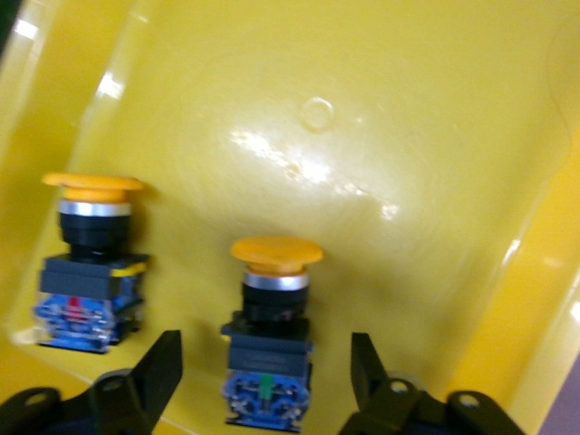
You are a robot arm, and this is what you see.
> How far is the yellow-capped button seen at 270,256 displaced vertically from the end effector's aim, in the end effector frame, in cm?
4.7 centimeters up
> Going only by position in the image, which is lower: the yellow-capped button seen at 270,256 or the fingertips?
the fingertips
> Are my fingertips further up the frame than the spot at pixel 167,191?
no
